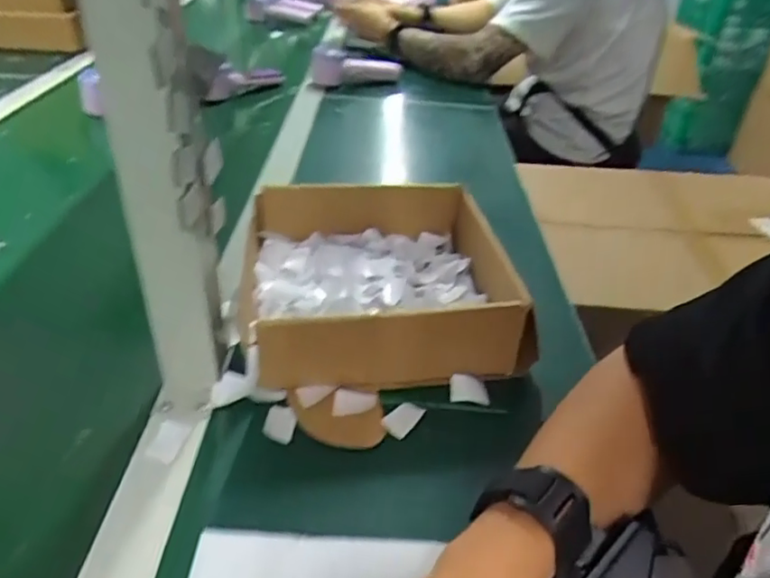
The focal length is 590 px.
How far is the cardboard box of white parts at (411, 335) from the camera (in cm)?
51.9
